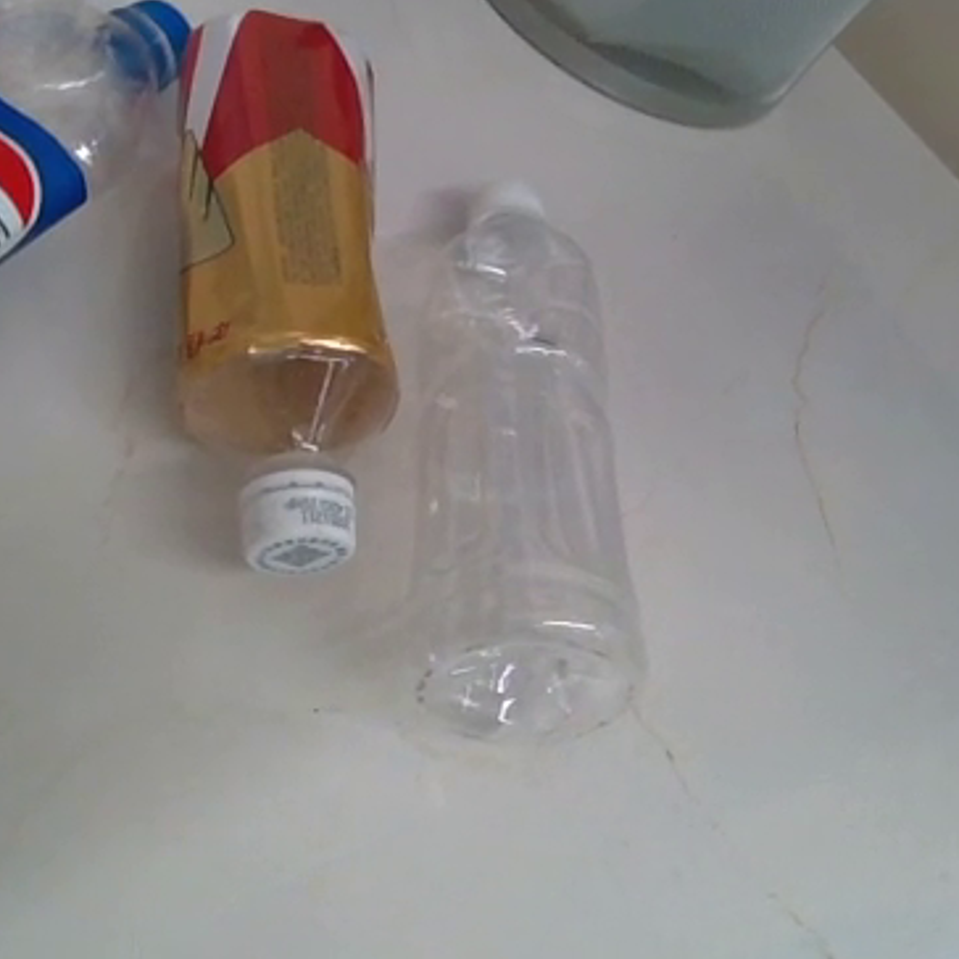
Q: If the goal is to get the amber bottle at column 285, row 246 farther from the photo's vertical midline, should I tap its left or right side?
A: right
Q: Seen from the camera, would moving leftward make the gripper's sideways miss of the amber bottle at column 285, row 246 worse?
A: no
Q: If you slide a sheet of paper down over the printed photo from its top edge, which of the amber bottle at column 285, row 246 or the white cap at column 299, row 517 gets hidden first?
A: the amber bottle
